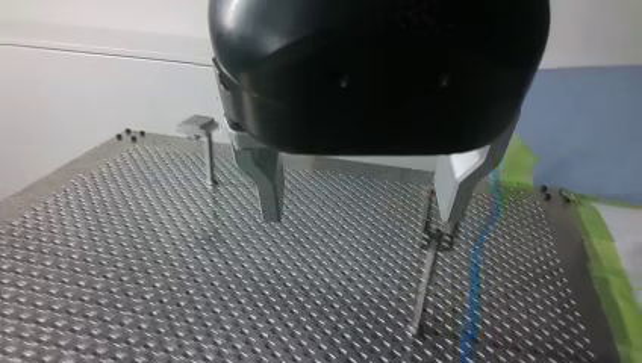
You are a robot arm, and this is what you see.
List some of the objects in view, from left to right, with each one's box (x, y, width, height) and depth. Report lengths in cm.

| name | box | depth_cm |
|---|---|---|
| metal T-shaped peg | [177, 115, 43, 71] | 63.8 |
| metal rod | [206, 135, 11, 51] | 69.5 |
| metal rod | [410, 233, 32, 103] | 42.2 |

